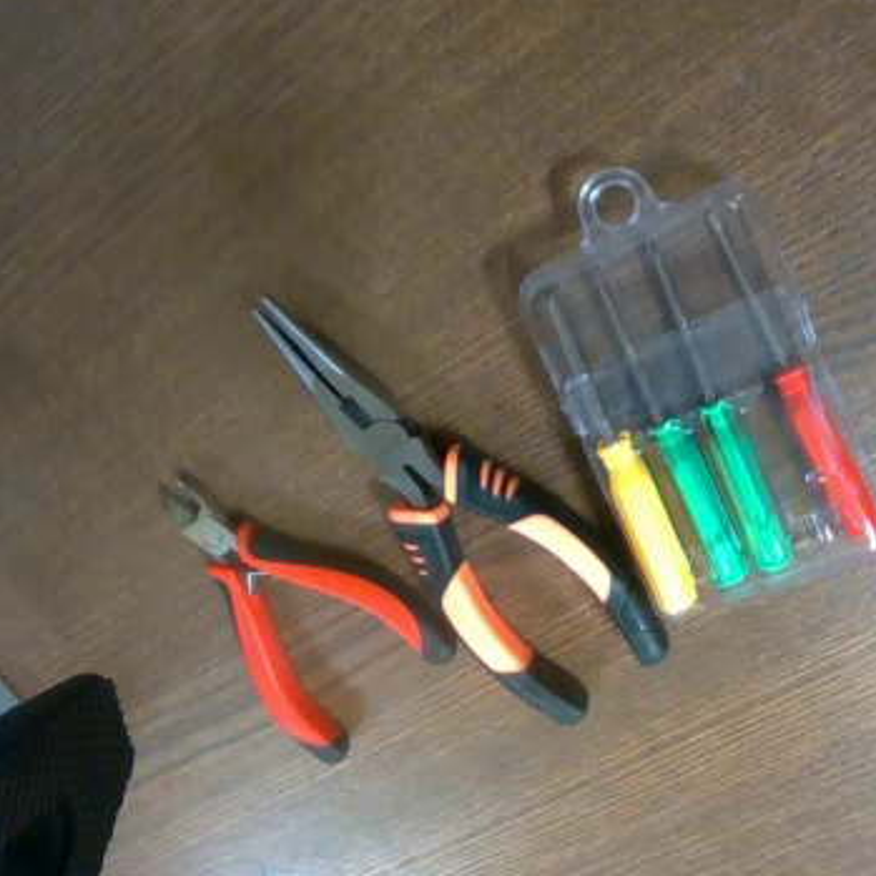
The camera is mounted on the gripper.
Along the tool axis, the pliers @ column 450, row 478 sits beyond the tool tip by 6 inches.
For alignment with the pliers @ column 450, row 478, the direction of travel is left.
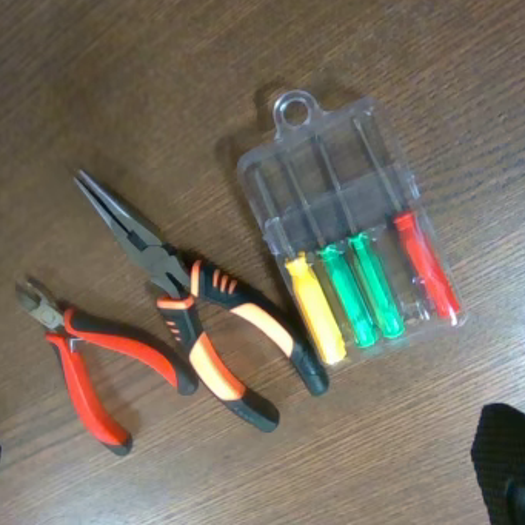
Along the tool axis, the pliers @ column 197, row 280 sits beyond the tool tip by 6 inches.
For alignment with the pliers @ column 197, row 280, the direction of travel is left.
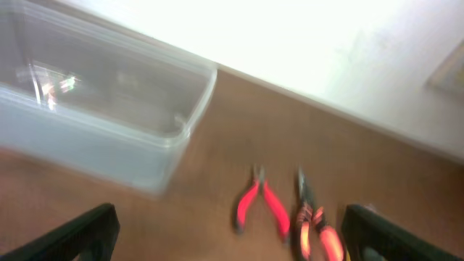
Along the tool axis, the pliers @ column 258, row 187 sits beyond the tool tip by 7 inches.
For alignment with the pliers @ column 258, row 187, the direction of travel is right.
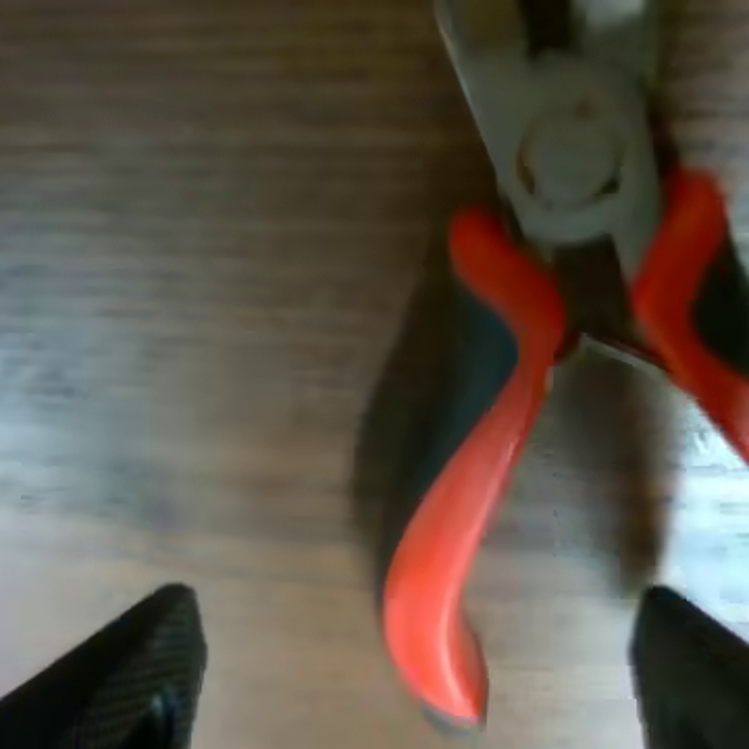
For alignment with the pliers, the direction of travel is right.
